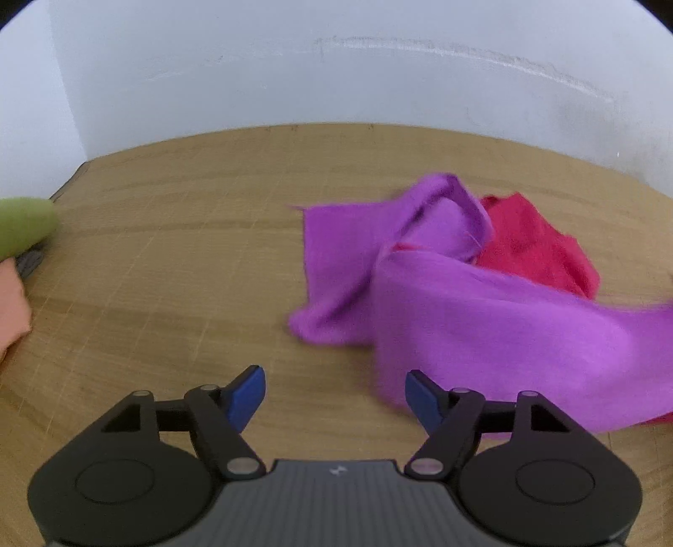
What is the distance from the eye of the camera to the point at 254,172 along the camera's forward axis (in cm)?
41.0

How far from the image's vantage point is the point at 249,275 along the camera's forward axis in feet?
0.914

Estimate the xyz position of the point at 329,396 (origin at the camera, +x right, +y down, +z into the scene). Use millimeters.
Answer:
(-5, 67, 203)

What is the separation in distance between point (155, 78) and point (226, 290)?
0.505 m

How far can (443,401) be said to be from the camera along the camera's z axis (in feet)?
0.328

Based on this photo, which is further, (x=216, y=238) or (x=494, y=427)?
(x=216, y=238)

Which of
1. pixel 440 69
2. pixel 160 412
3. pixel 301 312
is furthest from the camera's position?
pixel 440 69

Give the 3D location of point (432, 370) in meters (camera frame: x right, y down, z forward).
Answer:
(0.057, 0.045, 0.180)

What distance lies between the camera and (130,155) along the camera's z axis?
0.536 m

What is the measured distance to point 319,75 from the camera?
0.434 m

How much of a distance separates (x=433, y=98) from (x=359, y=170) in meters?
0.220

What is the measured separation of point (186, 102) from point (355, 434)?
61.2 centimetres

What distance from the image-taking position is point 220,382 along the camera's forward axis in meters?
0.211

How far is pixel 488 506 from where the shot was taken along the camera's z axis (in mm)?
44

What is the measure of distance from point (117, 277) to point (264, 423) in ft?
0.800

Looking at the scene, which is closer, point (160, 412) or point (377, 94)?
point (160, 412)

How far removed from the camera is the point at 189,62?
405mm

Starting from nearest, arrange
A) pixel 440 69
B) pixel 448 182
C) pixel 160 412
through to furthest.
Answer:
pixel 160 412 < pixel 448 182 < pixel 440 69

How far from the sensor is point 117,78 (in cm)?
40.5

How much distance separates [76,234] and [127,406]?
1.506 ft

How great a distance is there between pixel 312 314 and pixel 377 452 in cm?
11.3

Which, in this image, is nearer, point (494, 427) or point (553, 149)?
point (494, 427)

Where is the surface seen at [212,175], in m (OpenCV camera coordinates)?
(-0.185, -0.178, 0.418)
